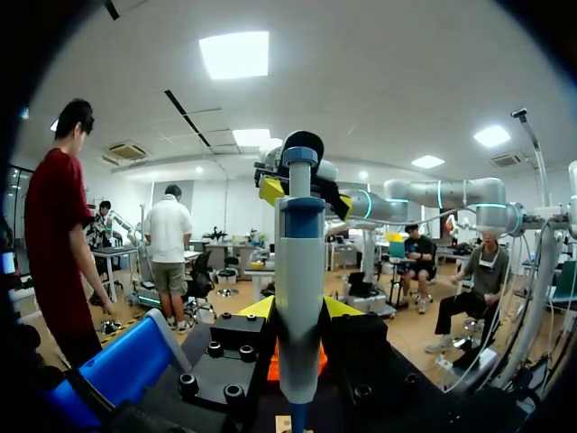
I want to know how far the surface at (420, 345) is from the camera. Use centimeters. 135 centimeters.
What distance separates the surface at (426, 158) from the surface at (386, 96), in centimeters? 232 centimeters.
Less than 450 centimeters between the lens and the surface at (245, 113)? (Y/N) Y.
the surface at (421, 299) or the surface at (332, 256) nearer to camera The surface at (421, 299).
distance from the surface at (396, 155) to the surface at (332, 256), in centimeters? 299 centimeters.
